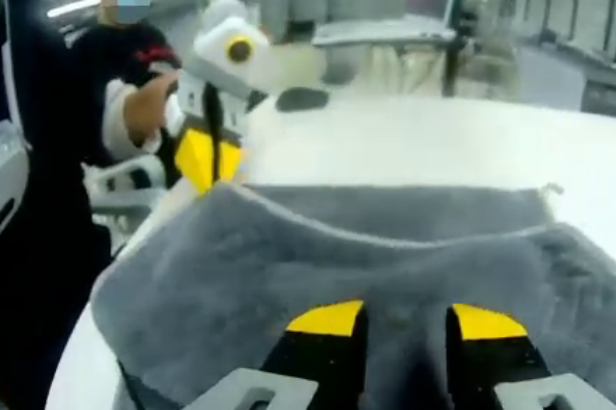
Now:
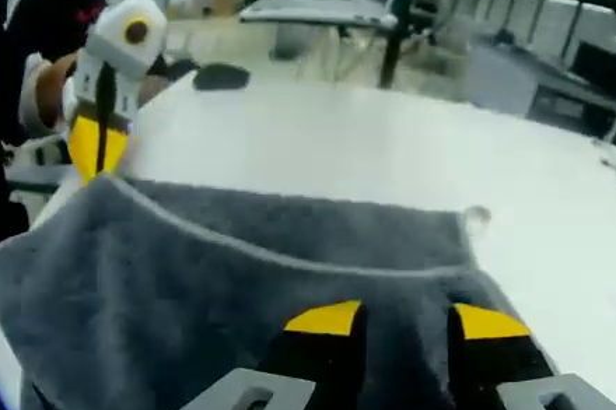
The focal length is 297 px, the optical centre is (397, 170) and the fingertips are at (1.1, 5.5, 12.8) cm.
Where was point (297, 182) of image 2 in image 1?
[395, 177]
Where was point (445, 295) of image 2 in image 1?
[540, 248]
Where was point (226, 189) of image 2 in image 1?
[335, 186]
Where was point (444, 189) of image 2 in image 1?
[518, 172]
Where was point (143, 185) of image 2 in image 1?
[261, 189]
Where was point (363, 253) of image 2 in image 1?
[465, 226]
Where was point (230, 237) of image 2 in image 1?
[340, 226]
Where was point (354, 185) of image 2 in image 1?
[446, 175]
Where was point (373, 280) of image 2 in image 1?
[478, 245]
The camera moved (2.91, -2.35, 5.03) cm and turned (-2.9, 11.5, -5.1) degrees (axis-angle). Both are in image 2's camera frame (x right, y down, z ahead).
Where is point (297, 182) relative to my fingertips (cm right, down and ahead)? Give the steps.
In image 1: (395, 177)
Lens distortion: too large to triangulate
Depth ≈ 25.8 cm
Right of the camera ≈ -9.0 cm
Down from the camera ≈ 1.1 cm
From the fingertips = (right, down, depth) - fingertips = (-9.0, 1.1, 25.8) - (1.1, 5.5, 12.8) = (-10.1, -4.4, 13.0) cm
Between the fingers? no
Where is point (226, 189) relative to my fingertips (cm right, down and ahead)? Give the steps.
In image 1: (335, 186)
Lens distortion: too large to triangulate
Depth ≈ 22.3 cm
Right of the camera ≈ -14.6 cm
Down from the camera ≈ 1.7 cm
From the fingertips = (right, down, depth) - fingertips = (-14.6, 1.7, 22.3) - (1.1, 5.5, 12.8) = (-15.7, -3.8, 9.5) cm
Between the fingers? no
